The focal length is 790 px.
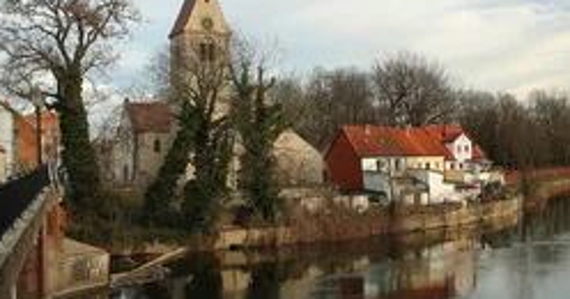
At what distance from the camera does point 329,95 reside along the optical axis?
249ft

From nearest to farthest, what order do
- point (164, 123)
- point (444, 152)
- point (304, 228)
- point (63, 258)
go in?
point (63, 258) → point (304, 228) → point (164, 123) → point (444, 152)

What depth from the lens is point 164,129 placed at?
5816cm

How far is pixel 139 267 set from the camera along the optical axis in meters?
31.0

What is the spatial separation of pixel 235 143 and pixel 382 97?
38012mm

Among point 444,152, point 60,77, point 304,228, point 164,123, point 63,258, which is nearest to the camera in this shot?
point 63,258

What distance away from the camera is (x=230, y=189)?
3760cm

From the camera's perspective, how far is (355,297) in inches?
1000

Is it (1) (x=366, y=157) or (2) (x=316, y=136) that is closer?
(1) (x=366, y=157)

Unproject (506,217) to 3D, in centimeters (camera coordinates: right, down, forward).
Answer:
(1416, 433, 4895)

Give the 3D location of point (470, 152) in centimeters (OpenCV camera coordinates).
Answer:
(1645, 31, 6841)

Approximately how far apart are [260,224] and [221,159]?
3.81 meters

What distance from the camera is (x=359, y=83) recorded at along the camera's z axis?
76.4 meters

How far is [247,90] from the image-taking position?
3730 centimetres

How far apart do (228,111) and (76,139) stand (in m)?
8.96

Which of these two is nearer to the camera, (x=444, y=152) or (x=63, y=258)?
(x=63, y=258)

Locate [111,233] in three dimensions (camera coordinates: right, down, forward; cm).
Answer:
(-738, 361, 3465)

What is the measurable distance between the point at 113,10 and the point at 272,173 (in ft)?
34.9

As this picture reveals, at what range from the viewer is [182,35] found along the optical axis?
5374 cm

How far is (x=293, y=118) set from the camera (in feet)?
145

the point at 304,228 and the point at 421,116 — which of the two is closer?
the point at 304,228

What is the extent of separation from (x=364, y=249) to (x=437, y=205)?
33.7ft

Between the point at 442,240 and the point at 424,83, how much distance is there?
38.1m
